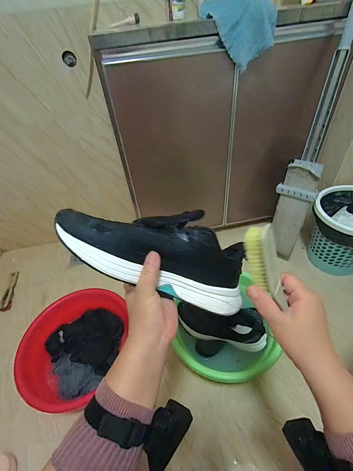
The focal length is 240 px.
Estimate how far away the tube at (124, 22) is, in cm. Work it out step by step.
Edges: (109, 26), (139, 21)
True size ≈ 9.3 cm
Size in pixels = √((139 − 109)² + (26 − 21)²) = 30 px
Depth = focal length × true size / size in pixels = 240 × 9.3 / 30 = 74.4 cm
